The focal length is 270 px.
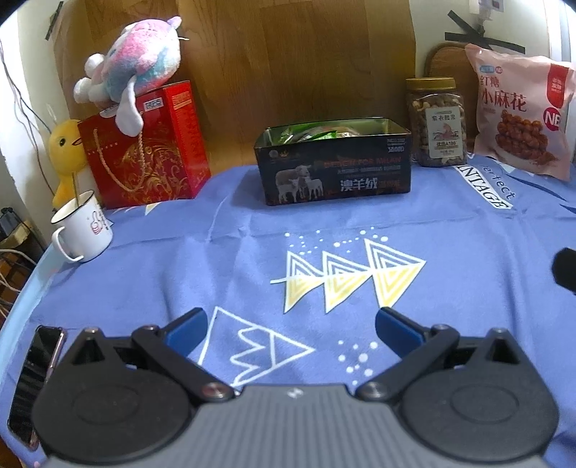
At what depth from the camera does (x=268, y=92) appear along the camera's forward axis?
420 millimetres

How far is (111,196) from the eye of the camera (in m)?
0.410

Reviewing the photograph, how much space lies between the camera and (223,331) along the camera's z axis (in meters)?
0.209

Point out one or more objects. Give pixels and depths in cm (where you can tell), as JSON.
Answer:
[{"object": "pink snack bag", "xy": [518, 112]}, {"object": "black tin", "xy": [333, 166], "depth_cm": 31.9}, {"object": "blue cloth", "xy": [499, 182], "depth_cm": 30.9}]

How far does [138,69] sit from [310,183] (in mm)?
297

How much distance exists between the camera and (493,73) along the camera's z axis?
0.969 feet

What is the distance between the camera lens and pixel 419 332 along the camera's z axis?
9.8 cm

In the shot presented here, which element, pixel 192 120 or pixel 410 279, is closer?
pixel 410 279

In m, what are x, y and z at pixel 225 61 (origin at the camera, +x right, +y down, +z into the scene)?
(-0.122, -0.327, 0.378)

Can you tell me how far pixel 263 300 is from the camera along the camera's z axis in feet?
0.753

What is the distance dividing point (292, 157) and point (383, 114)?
0.253 metres

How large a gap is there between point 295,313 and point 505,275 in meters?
0.200

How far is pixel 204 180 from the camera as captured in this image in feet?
1.505

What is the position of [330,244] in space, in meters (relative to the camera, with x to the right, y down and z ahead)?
(0.036, -0.002, 0.272)

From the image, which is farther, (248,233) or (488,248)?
(248,233)

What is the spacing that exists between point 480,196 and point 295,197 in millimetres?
259

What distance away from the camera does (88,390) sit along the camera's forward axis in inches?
1.73

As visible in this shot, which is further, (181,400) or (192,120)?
(192,120)
